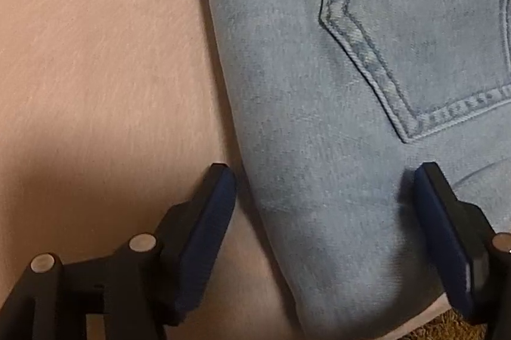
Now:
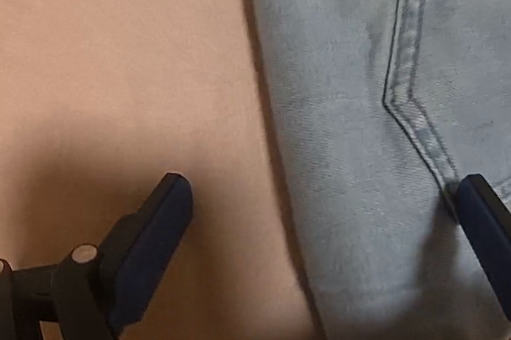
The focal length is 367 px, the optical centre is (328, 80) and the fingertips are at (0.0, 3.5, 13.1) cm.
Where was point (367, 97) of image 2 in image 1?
[304, 16]
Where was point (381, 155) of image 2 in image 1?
[318, 67]
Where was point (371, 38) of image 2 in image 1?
out of view
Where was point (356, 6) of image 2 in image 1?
out of view
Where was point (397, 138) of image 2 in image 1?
[333, 53]
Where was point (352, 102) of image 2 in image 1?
[289, 18]
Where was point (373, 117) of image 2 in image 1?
[310, 33]
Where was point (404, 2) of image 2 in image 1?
out of view
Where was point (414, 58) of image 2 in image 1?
out of view
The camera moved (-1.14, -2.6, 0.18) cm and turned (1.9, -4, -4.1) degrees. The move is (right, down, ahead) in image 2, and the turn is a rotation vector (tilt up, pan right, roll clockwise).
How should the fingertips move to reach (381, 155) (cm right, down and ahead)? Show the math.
Same point in image 1: (318, 67)
Lens distortion: small
Corrected for the turn = (318, 67) rotated by (-1.9, 4, 4.1) degrees = (344, 79)
Parallax in y = 79 − 155 = -76 px
Pixels from centre = 79 − 80 = -1 px
Depth = (focal length × move down − pixels from centre × move ahead) / parallax = (367 × (-2.6) − (-1) × 0.18) / (-76) = (-954.2 − (-0.18)) / (-76) = -954.02 / (-76) = 12.6 cm
Right of the camera = (x − centre x) × depth / focal length = (381 − 328) × 12.6 / 367 = 1.8 cm
Down from the camera = (y − centre y) × depth / focal length = (155 − 80) × 12.6 / 367 = 2.6 cm
From the fingertips = (right, down, depth) − fingertips = (1.8, 2.6, 12.6) − (0.0, 3.5, 13.1) = (1.8, -0.9, -0.5) cm
Between the fingers? yes
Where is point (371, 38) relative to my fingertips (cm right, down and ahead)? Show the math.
Same point in image 1: out of view, so can't triangulate
Depth ≈ 12.9 cm
Right of the camera = (x − centre x) × depth / focal length = (371 − 328) × 12.9 / 367 = 1.5 cm
Down from the camera = (y − centre y) × depth / focal length = (38 − 80) × 12.9 / 367 = -1.5 cm
From the fingertips = (right, down, depth) − fingertips = (1.5, -1.5, 12.9) − (0.0, 3.5, 13.1) = (1.5, -5.0, -0.2) cm
Between the fingers? no
